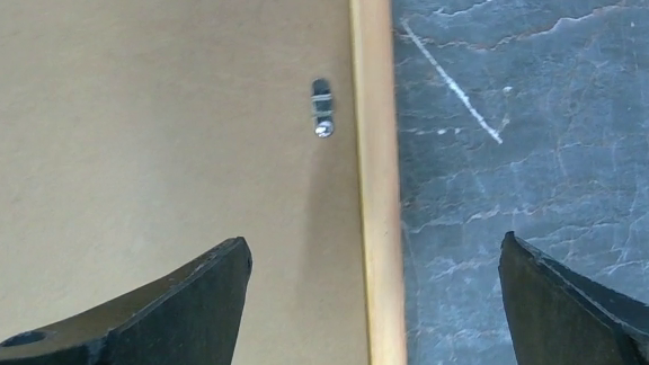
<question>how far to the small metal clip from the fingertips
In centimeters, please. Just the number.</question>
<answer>8.3</answer>
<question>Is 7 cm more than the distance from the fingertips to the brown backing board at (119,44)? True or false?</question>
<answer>False.</answer>
